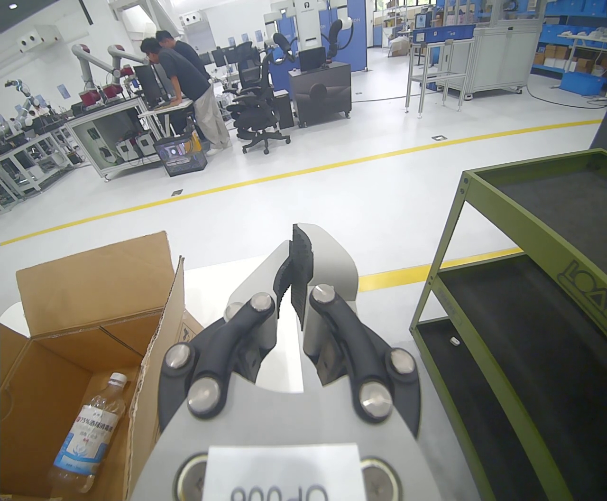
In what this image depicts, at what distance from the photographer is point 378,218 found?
61.59 inches

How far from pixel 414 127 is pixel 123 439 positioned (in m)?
3.205

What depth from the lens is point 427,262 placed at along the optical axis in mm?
1230

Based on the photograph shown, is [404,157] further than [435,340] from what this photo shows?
Yes

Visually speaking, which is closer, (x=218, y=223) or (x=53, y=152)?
(x=218, y=223)

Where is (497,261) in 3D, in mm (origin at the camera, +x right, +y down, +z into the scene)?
(637, 53, 665)

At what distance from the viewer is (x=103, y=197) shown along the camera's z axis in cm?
280.4

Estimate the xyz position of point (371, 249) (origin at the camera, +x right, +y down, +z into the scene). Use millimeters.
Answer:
(470, 35, 1380)

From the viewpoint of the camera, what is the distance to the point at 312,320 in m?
0.088

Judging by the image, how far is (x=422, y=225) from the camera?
1.437m

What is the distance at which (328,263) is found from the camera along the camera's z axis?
0.359 feet

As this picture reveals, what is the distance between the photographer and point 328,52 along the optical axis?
2780 millimetres

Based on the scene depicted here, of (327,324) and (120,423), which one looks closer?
(327,324)

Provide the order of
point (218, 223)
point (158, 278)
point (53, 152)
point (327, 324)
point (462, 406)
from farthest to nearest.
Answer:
point (53, 152), point (218, 223), point (462, 406), point (158, 278), point (327, 324)

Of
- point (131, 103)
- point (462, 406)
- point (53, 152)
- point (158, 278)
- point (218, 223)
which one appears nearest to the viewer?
point (158, 278)

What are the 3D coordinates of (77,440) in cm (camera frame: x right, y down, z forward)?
(-34.2, 31.1, 32.1)

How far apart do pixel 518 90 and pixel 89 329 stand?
487.0 cm

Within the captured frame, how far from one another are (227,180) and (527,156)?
279.4 centimetres

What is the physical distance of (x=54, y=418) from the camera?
37.1cm

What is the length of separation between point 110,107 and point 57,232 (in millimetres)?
1662

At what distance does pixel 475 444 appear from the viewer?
586 millimetres

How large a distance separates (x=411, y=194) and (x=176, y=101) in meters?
2.867

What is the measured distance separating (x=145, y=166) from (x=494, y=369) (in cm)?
416.6
